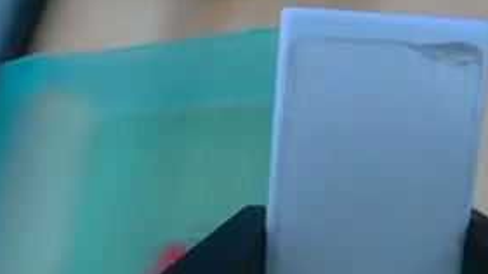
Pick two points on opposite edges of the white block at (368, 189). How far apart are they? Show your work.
Physical span ≈ 3.3 cm
Opposite edges: (272, 182), (471, 198)
Apparent span = √((471 - 272)² + (198 - 182)²) = 200 px
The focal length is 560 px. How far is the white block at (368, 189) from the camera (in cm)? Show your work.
Distance from the camera = focal length · physical span / apparent span = 560 · 3.3 / 200 = 9.2 cm
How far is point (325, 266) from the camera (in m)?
0.095
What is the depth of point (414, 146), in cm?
9.2
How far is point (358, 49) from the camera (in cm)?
9.0
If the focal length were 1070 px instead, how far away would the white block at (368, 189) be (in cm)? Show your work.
Distance from the camera = focal length · physical span / apparent span = 1070 · 3.3 / 200 = 17.7 cm
